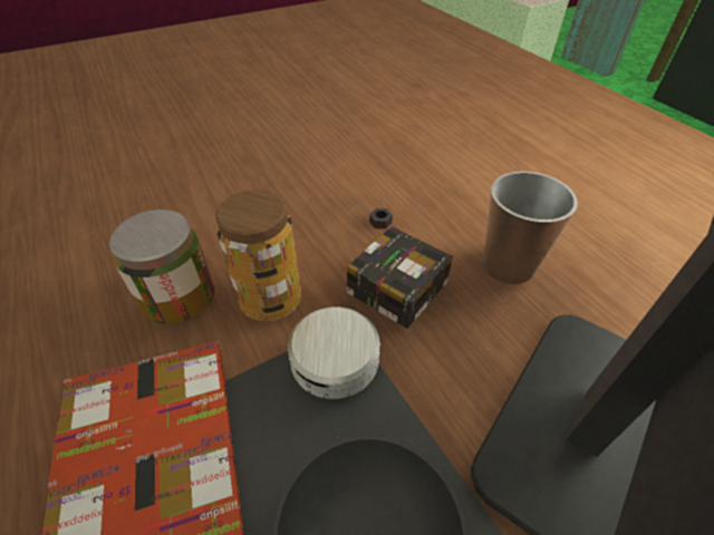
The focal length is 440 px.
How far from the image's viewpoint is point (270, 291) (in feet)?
1.406

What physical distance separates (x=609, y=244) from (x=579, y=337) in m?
0.171

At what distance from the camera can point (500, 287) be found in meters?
0.500

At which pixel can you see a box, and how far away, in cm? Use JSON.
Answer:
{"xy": [398, 275], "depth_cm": 45.3}

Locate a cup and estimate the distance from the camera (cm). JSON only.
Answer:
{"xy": [519, 234], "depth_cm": 44.0}

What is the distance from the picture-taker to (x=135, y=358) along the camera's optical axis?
436 mm

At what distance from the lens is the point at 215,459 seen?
0.358m

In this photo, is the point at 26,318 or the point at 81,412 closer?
the point at 81,412

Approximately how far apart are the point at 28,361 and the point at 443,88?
77.5 cm

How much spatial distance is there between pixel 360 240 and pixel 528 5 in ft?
5.310

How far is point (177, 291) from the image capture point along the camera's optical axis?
431 mm

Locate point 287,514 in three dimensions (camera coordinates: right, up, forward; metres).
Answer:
(-0.050, -0.177, 0.317)

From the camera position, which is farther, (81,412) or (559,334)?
(559,334)

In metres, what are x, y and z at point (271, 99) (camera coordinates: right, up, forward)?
(-0.158, 0.310, 0.818)

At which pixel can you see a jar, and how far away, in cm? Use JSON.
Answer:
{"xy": [163, 265], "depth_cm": 40.7}

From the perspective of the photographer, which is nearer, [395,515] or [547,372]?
[395,515]

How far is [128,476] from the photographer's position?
34.9cm

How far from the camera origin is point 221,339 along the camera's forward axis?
45.1cm

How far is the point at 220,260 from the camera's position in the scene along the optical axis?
53.0 centimetres

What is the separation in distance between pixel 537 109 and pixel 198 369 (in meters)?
0.710
